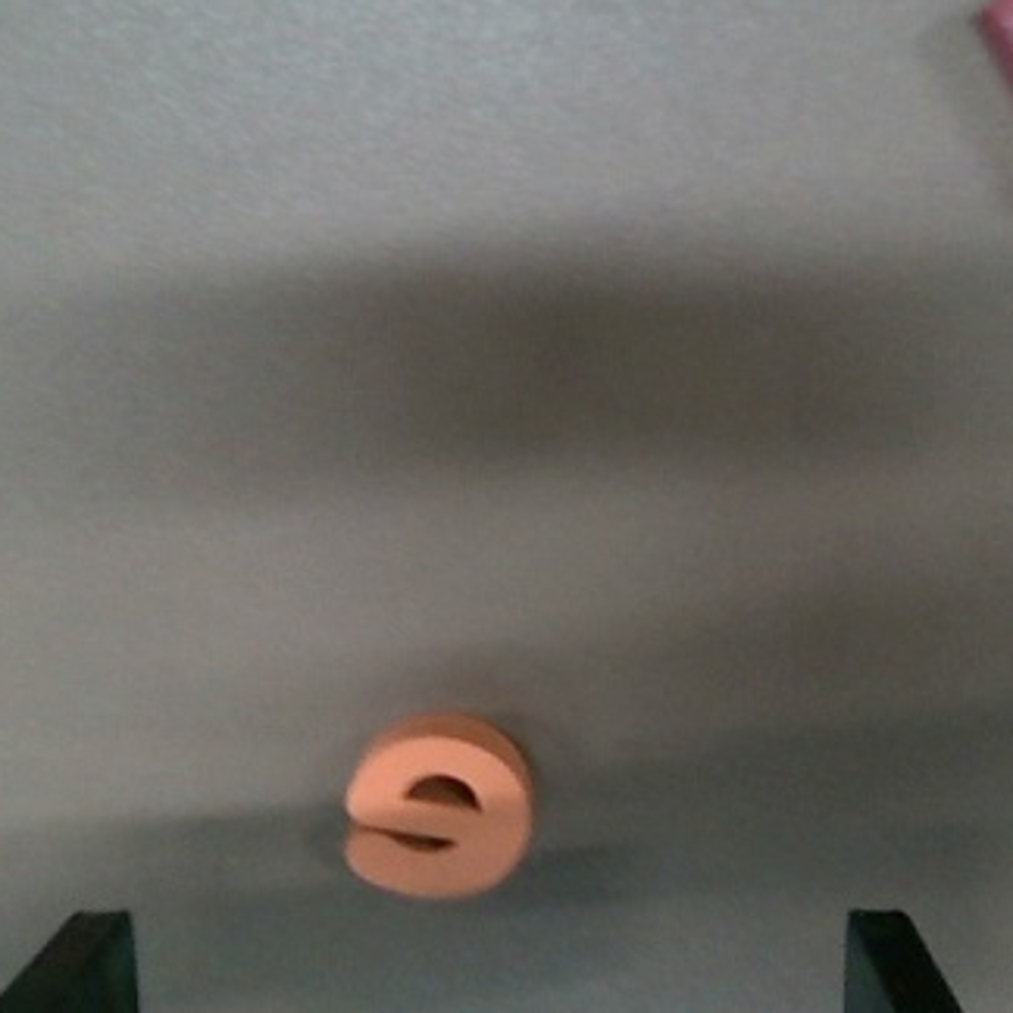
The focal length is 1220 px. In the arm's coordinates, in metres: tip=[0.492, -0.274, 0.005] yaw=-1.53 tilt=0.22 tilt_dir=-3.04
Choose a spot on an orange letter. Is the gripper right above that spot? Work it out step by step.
Orange letter: at (439, 801)
Spot straight below the gripper: (497, 876)
Error right in the picture ≈ -0.007 m
Error up in the picture ≈ 0.015 m
Picture right, in the arm's axes = (cos(yaw), sin(yaw)) = (cos(-1.53), sin(-1.53)) = (0.041, -0.999)
Picture up, in the arm's axes = (-sin(yaw), cos(yaw)) = (0.999, 0.041)
Move = error right × picture right + error up × picture up = -0.007 × (0.041, -0.999) + 0.015 × (0.999, 0.041) = (0.015, 0.008) m
New position = tip + move = (0.492, -0.274) + (0.015, 0.008) = (0.507, -0.266) m
Length of the move = √(0.015² + 0.008²) = 0.017 m
Lined up (within 0.02 m)? 0.017 < 0.02, so yes
